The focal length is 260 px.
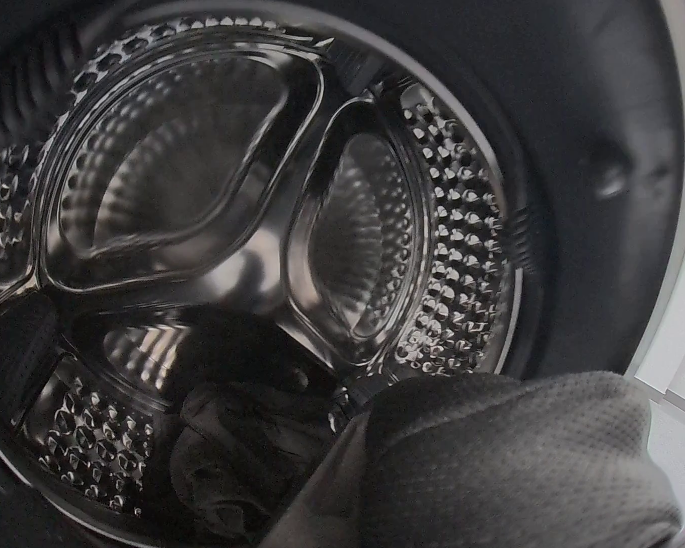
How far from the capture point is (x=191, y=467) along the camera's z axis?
0.16m

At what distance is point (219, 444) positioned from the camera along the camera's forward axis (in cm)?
17.6

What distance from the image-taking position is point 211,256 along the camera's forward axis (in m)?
0.26

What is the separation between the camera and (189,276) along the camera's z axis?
0.26 m

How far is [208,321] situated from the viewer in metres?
0.29

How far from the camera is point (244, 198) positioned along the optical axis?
0.26 meters

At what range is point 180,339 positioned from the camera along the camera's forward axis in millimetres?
284

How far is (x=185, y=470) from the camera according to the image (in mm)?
156
